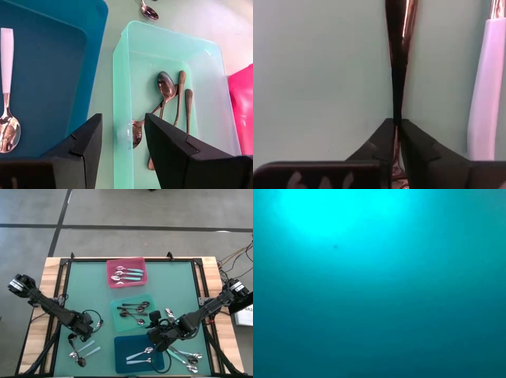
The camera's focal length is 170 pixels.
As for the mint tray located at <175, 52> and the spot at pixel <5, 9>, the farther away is the mint tray located at <175, 52>.
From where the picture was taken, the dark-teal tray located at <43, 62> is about 23.3 centimetres away.
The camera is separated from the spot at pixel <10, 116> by 19.4 centimetres.
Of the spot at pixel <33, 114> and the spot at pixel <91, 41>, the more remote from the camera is the spot at pixel <91, 41>.
